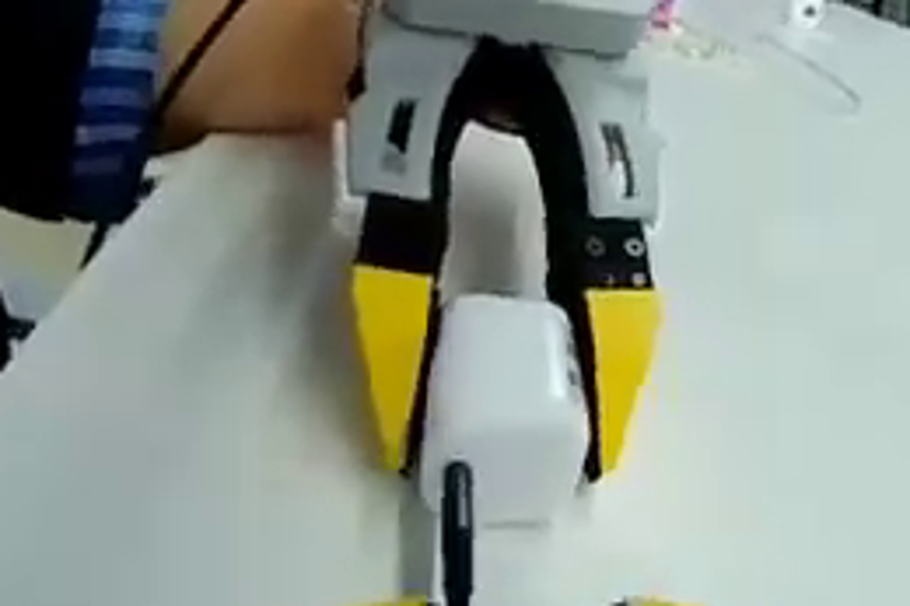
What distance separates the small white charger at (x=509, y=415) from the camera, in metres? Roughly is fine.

0.16 m or so.

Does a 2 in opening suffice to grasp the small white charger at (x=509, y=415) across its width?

Yes

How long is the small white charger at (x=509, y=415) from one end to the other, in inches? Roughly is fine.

around 2 in

